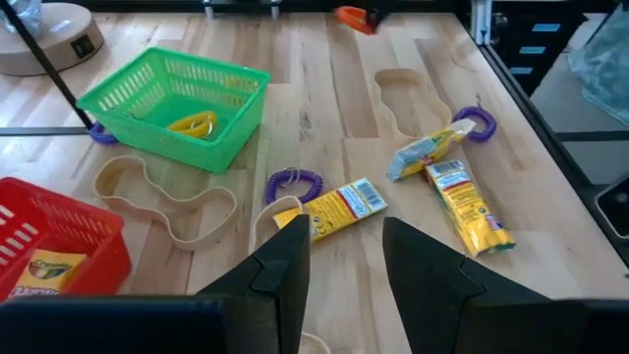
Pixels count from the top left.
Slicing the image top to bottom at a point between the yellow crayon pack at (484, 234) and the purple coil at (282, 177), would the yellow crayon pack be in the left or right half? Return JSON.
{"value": "right"}

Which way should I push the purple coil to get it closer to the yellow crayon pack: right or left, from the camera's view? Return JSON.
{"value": "right"}

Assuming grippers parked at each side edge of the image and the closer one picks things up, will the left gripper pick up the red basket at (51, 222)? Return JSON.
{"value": "yes"}

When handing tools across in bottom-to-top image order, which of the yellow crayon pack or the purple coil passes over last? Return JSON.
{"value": "the purple coil"}

